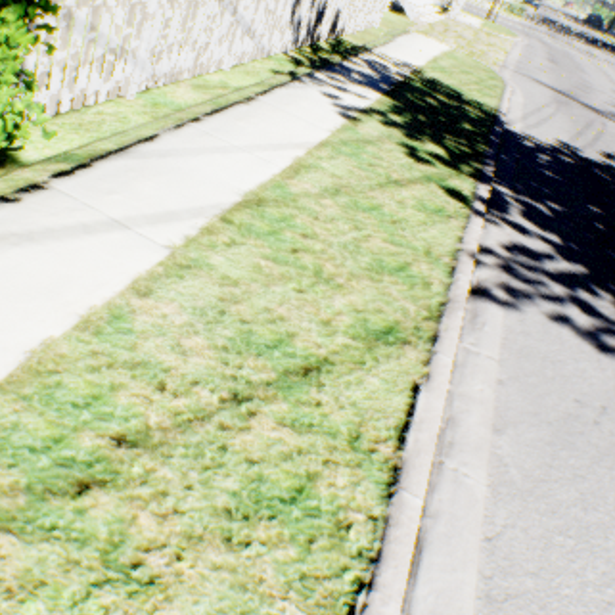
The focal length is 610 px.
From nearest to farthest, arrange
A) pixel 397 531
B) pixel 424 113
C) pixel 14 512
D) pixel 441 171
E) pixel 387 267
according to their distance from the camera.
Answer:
pixel 14 512, pixel 397 531, pixel 387 267, pixel 441 171, pixel 424 113

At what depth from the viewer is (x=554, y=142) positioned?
12.1 metres

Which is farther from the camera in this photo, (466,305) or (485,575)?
(466,305)

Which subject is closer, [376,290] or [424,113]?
[376,290]

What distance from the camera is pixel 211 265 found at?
4360 mm

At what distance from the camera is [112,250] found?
4.09 m

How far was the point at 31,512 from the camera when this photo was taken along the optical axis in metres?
2.57

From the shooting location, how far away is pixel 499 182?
28.5 ft

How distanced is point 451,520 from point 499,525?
0.30 meters

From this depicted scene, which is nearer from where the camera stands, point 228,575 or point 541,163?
point 228,575

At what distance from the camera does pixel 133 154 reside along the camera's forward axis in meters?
5.29

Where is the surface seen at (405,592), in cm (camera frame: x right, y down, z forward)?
(44, 127, 309)

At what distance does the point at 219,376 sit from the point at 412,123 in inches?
273

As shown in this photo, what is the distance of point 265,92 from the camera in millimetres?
8040

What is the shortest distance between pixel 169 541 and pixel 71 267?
188cm

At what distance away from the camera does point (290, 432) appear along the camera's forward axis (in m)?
3.42

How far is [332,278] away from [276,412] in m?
1.58

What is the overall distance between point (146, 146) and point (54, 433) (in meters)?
3.37

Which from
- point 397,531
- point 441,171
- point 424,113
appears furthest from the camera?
point 424,113

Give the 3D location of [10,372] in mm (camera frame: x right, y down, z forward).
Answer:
(-1471, 300, 3035)

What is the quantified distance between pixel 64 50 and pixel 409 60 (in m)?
10.4

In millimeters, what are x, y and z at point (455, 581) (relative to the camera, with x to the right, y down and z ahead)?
(696, 1274, 3245)

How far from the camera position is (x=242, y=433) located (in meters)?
3.29
